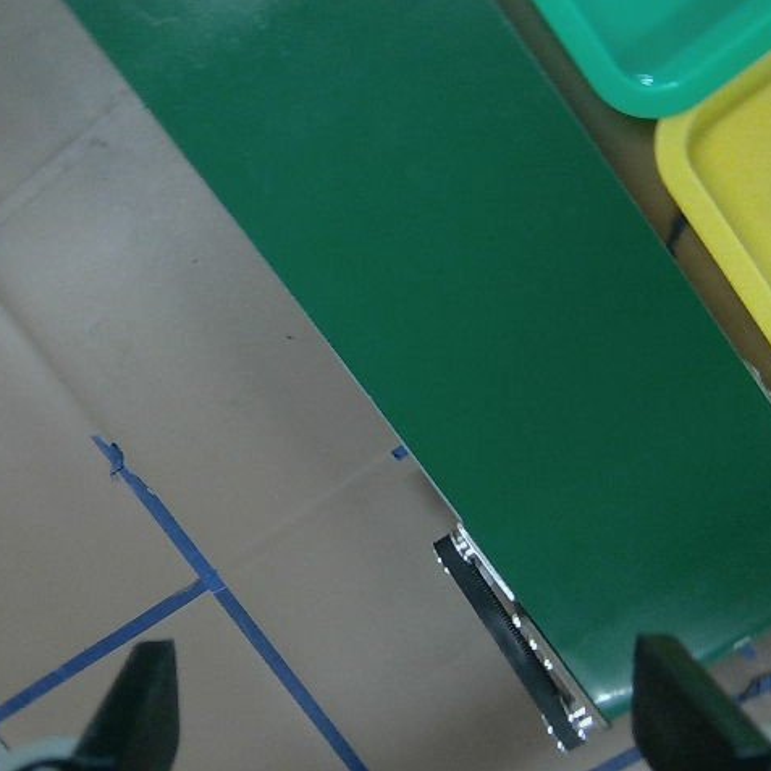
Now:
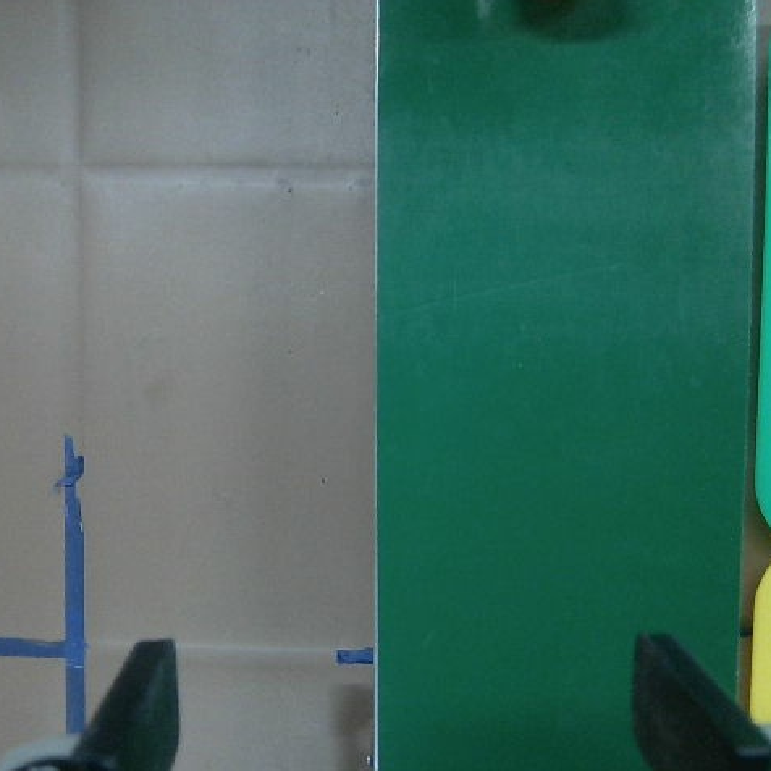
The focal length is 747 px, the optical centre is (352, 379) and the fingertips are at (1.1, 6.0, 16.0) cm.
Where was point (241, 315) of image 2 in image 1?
[142, 261]
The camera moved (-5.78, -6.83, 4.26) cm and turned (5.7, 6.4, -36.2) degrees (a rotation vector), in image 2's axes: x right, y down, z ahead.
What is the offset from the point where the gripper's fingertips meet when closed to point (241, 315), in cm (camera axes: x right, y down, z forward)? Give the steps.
Same point in image 1: (142, 261)
Lens distortion: small
Corrected for the turn = (142, 261) rotated by (-5.7, -6.4, 36.2) degrees = (150, 201)
Disparity in y = 201 - 315 = -114 px
Pixels from centre = 201 - 379 = -178 px
Depth = (focal length × move down - pixels from centre × move ahead) / disparity = (747 × (-6.83) - (-178) × 4.26) / (-114) = (-5102.01 - (-758.28)) / (-114) = -4343.73 / (-114) = 38.1 cm
Right of the camera = (x - centre x) × depth / focal length = (241 - 352) × 38.1 / 747 = -5.7 cm
Down from the camera = (y - centre y) × depth / focal length = (315 - 379) × 38.1 / 747 = -3.3 cm
Offset = (right, down, depth) - fingertips = (-5.7, -3.3, 38.1) - (1.1, 6.0, 16.0) = (-6.8, -9.3, 22.1) cm
Would closing now pinch that exact spot? no
